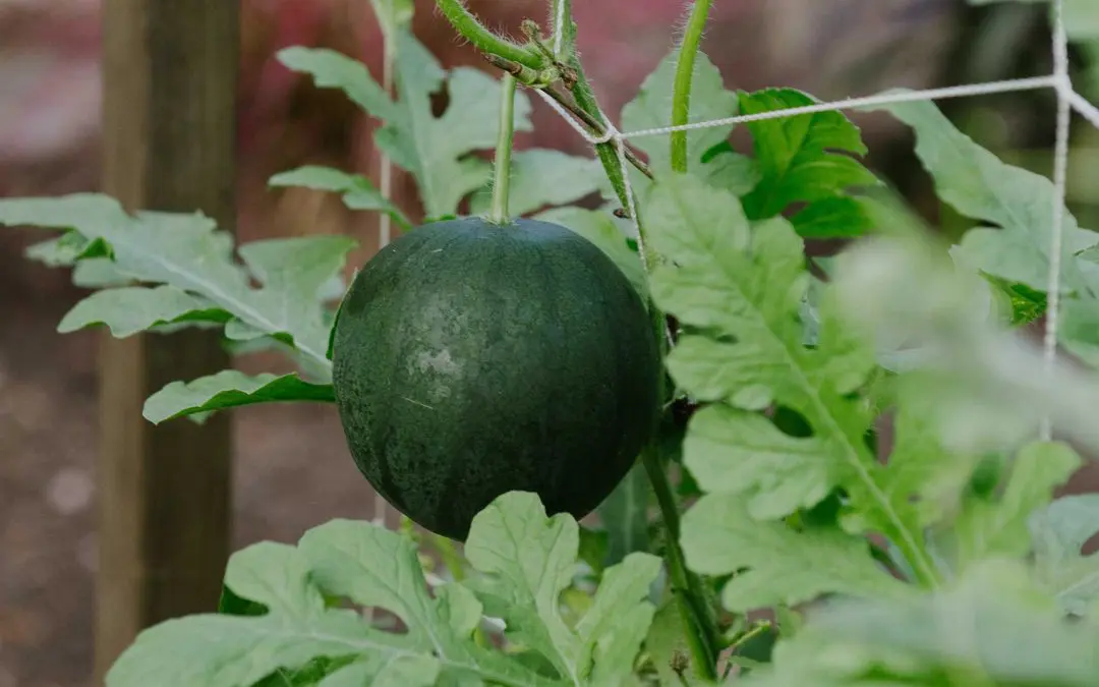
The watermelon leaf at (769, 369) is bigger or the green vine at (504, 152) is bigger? watermelon leaf
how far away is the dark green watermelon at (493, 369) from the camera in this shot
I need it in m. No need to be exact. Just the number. 0.73
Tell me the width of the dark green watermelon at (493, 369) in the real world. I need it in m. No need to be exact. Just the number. 0.15
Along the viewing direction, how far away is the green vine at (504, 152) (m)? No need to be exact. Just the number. 0.80
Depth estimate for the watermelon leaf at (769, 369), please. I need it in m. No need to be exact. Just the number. 0.67
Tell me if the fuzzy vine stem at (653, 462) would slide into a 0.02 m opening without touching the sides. Yes.
